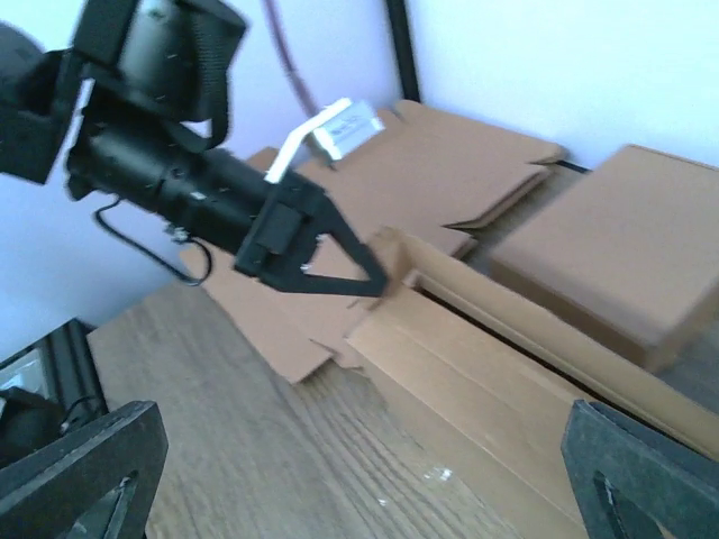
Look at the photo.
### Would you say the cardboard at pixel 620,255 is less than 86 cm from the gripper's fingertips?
yes

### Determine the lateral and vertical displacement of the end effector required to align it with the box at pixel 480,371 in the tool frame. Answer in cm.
7.1 cm right; 9.6 cm down

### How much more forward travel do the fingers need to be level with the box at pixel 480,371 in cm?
about 14.3 cm

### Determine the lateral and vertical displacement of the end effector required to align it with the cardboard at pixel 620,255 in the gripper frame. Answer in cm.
26.3 cm right; 10.4 cm down

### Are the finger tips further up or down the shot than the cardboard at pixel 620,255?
down

